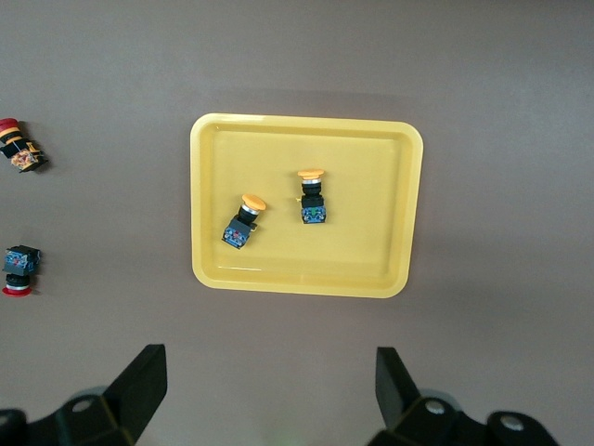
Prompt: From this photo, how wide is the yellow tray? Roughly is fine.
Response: 33 centimeters.

